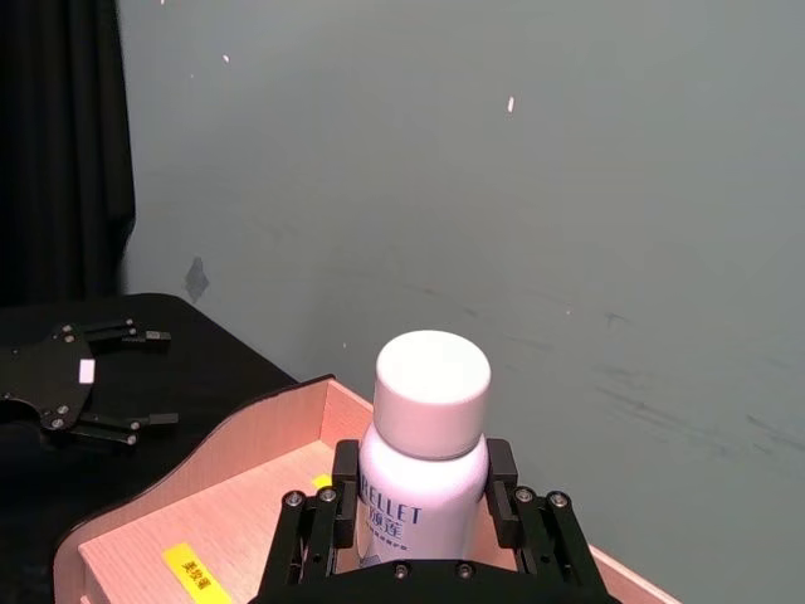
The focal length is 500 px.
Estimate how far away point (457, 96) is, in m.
0.439
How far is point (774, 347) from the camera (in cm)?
31.8
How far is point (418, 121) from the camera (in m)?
0.470
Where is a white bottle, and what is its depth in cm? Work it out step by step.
Position in the image: (423, 446)
Edges: (361, 446), (487, 452)
Apparent span = sqrt((487 - 361)**2 + (452 - 446)**2) = 126 px
Physical span ~ 3.7 cm
Depth = focal length * physical span / apparent span = 500 * 3.7 / 126 = 14.7 cm
